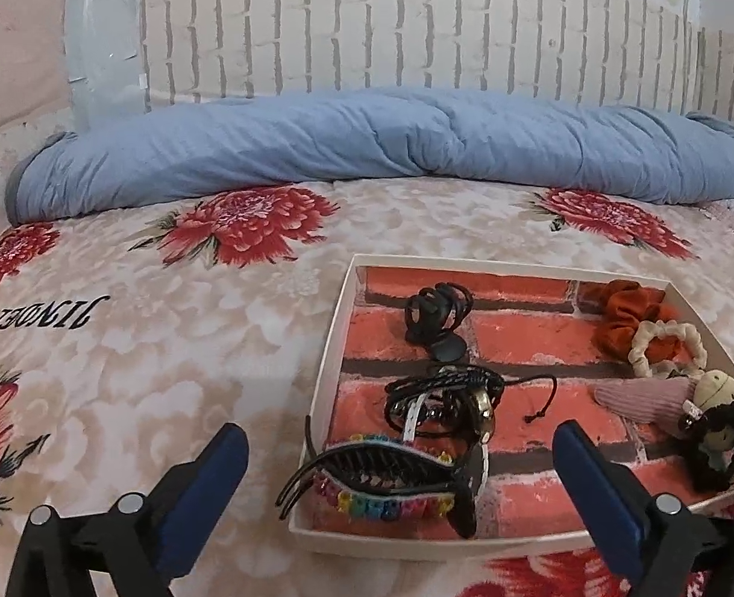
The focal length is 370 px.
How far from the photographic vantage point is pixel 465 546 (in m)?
0.125

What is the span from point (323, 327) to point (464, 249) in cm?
19.3

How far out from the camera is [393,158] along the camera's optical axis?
1.968 feet

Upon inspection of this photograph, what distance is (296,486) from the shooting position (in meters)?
0.146

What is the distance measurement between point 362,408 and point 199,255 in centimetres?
28.6

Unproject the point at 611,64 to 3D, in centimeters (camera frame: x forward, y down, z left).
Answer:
(81.1, -76.4, -74.4)

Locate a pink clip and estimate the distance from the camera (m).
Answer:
[640,403], 0.197 m

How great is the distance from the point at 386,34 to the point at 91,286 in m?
0.901

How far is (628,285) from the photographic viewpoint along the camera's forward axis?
0.257 m

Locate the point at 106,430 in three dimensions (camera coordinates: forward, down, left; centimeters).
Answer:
(20.3, 8.8, 18.6)

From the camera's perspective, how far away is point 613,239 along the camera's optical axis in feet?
1.416

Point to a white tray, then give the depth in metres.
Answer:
(332, 330), 0.243 metres

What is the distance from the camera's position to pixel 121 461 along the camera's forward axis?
18.5 centimetres

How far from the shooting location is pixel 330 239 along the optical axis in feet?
1.423

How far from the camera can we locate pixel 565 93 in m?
0.890

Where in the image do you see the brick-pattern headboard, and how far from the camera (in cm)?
(399, 29), 80.6 cm

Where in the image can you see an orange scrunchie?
(625, 315)

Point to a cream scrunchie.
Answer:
(667, 348)

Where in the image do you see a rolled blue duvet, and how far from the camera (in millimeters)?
(399, 149), 589 millimeters

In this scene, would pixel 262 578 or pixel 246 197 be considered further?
pixel 246 197

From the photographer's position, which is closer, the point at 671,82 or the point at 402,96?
the point at 402,96

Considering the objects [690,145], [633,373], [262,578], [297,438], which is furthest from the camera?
[690,145]

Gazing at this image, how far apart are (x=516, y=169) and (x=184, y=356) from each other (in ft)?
1.935
